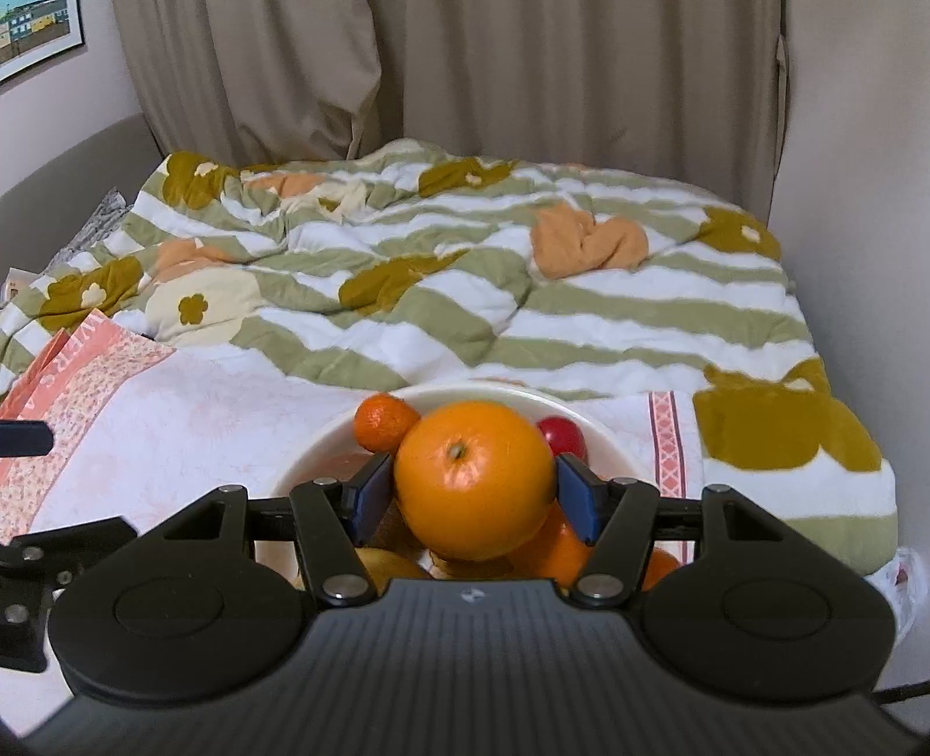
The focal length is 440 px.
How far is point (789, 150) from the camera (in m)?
0.777
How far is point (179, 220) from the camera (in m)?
0.891
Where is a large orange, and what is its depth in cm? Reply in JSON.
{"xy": [474, 480], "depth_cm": 11.7}
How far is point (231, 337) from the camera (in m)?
0.654
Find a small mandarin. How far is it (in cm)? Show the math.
Position in the image: (384, 422)
Opposite edges: (363, 448), (399, 398)
Size in the image = √((399 - 363)² + (448 - 398)²) = 62 px
Physical size ≈ 3.2 cm
Depth = focal length · physical size / size in the image = 440 · 3.2 / 62 = 22.7 cm
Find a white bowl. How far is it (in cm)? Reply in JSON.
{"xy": [326, 448], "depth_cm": 22.3}
